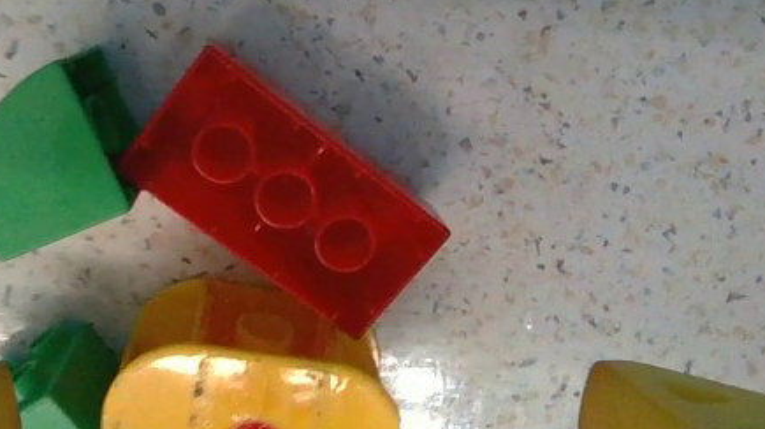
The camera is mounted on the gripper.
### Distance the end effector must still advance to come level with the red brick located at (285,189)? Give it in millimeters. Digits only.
56

